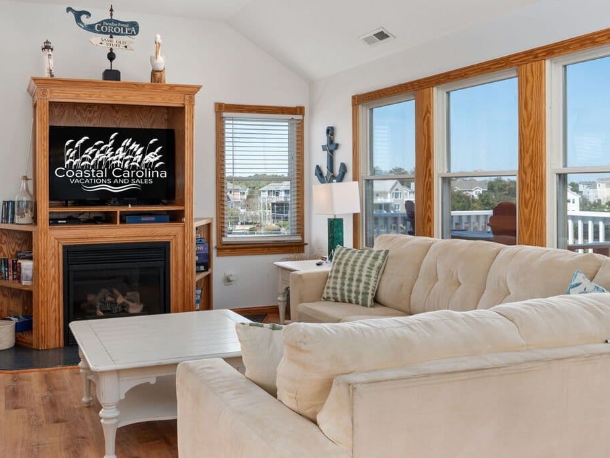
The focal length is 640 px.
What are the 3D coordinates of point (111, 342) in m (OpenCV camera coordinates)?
(-1.01, 0.59, 3.30)

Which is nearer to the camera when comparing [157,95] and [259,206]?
[157,95]

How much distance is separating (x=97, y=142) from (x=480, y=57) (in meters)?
2.99

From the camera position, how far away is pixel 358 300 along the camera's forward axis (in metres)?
4.28

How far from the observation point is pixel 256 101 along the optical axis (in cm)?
611

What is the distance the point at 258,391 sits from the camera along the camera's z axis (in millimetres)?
1844

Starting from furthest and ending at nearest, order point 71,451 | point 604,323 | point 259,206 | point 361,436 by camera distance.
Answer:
point 259,206
point 71,451
point 604,323
point 361,436

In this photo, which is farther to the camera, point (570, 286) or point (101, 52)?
point (101, 52)

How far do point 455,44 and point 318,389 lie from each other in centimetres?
353

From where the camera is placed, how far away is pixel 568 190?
158 inches

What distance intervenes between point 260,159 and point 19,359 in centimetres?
290

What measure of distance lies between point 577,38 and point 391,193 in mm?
2082

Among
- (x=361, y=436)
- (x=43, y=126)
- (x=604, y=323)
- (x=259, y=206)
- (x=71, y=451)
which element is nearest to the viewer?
(x=361, y=436)

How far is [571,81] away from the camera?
394 centimetres

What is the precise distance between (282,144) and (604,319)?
4694 mm

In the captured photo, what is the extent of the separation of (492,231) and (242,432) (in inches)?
130

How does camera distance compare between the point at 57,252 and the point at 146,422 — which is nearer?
the point at 146,422

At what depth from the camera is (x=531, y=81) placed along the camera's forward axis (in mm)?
4051

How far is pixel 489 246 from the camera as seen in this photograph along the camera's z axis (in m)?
3.75

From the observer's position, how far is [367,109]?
5.67 metres

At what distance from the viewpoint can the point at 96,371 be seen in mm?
2854

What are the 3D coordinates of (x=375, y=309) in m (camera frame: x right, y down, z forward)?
(0.43, 0.50, 4.20)

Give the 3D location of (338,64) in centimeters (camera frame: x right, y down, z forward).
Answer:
(29, -147, 573)
